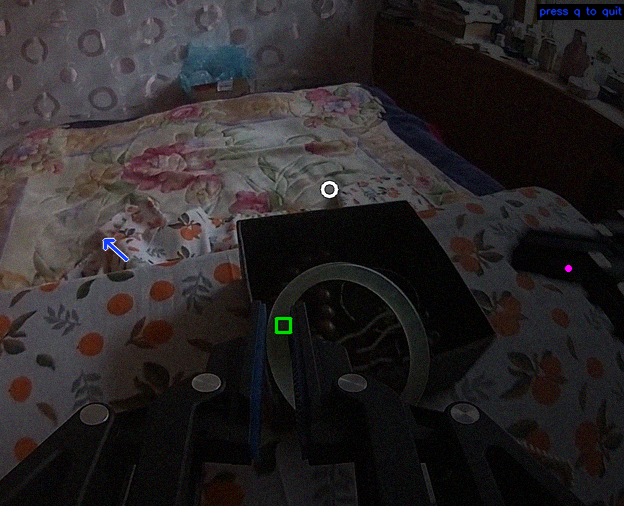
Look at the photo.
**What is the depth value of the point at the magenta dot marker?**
About 0.133 m

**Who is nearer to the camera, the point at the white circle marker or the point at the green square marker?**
The point at the green square marker

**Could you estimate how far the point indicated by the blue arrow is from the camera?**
About 0.643 m

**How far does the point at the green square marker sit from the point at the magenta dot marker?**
About 0.126 m

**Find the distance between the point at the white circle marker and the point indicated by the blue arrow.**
About 0.517 m

